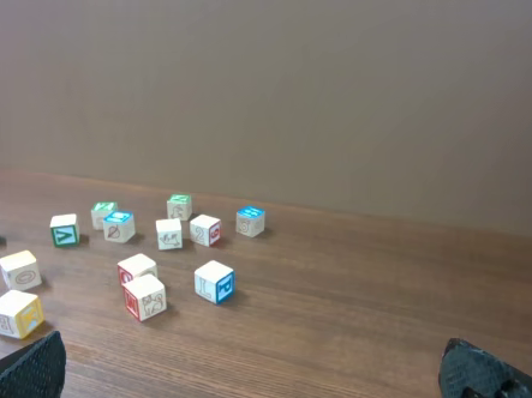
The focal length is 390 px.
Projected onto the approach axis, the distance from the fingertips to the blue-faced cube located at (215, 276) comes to 263 mm.
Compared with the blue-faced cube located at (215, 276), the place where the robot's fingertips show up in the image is lower.
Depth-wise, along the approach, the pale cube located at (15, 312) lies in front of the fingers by 198 mm.
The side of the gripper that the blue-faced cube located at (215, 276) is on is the left.
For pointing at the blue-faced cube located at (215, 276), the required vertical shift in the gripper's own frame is down.
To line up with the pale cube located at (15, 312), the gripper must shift left.
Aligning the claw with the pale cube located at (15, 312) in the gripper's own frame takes 210 mm left and 147 mm down.
